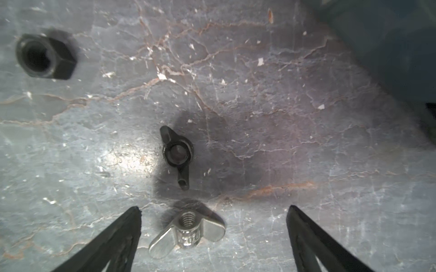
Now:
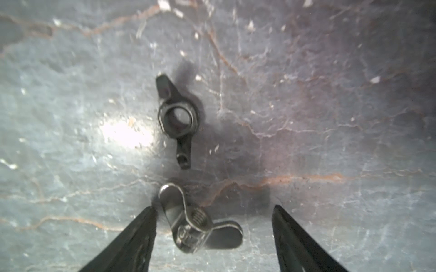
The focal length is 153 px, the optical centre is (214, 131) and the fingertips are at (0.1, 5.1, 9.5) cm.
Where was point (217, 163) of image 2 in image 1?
[211, 183]
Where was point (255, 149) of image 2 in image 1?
[239, 168]
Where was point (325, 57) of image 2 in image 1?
[280, 96]
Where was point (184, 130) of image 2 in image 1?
[182, 160]
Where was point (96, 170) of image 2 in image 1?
[116, 198]
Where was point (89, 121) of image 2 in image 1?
[111, 161]
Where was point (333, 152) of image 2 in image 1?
[302, 164]
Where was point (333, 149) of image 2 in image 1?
[301, 161]
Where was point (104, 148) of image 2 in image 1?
[123, 180]
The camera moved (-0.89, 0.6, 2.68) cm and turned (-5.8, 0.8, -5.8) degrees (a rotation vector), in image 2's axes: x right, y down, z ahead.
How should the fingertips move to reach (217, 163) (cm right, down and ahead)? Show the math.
Match in image 1: (211, 183)
Lens distortion: small
Without the rotation = (211, 183) rotated by (5.8, -0.8, 5.8) degrees = (205, 166)
Parallax in x = 205 - 217 = -12 px
Pixels from centre = 205 - 214 = -9 px
Depth = (focal length · move right - pixels from centre · move ahead) / parallax = (153 · (-0.89) - (-9) · 2.68) / (-12) = (-136.17 - (-24.12)) / (-12) = -112.05 / (-12) = 9.3 cm
Right of the camera ≈ 0.2 cm
Down from the camera ≈ 1.8 cm
From the fingertips = (right, down, depth) - fingertips = (0.2, 1.8, 9.3) - (0.1, 5.1, 9.5) = (0.1, -3.3, -0.2) cm
Between the fingers? no
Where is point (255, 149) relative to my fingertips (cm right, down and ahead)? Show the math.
Match in image 1: (239, 168)
Lens distortion: small
Without the rotation = (239, 168) rotated by (5.8, -0.8, 5.8) degrees = (233, 154)
Parallax in x = 233 - 255 = -22 px
Pixels from centre = 233 - 214 = 19 px
Depth = (focal length · move right - pixels from centre · move ahead) / parallax = (153 · (-0.89) - 19 · 2.68) / (-22) = (-136.17 - 50.92) / (-22) = -187.09 / (-22) = 8.5 cm
Right of the camera = (x - centre x) · depth / focal length = (255 - 214) · 8.5 / 153 = 2.3 cm
Down from the camera = (y - centre y) · depth / focal length = (149 - 131) · 8.5 / 153 = 1.0 cm
From the fingertips = (right, down, depth) - fingertips = (2.3, 1.0, 8.5) - (0.1, 5.1, 9.5) = (2.2, -4.1, -1.0) cm
Between the fingers? no
